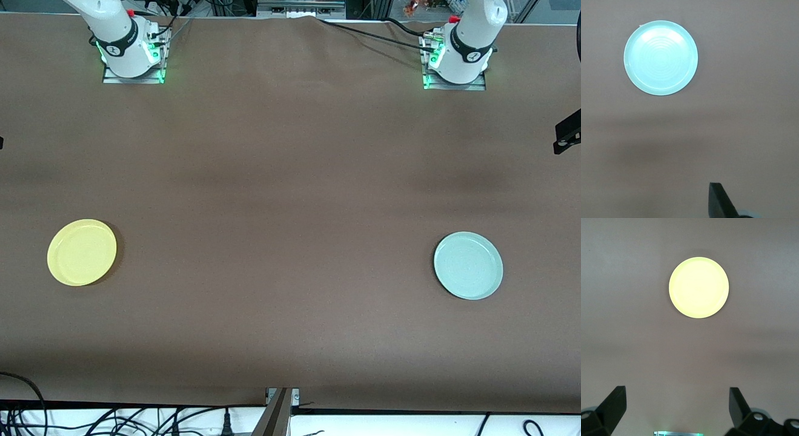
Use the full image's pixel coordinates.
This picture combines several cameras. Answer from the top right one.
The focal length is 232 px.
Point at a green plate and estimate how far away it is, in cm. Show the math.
Location: (661, 57)
Opposite edges: (623, 58), (698, 58)
Apparent size = 698 - 623 = 75 px
Physical size ≈ 18.7 cm
Distance from the camera = focal length × physical size / apparent size = 232 × 18.7 / 75 = 57.8 cm
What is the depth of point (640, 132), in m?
0.62
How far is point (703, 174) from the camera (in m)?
0.63
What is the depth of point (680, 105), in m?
0.61
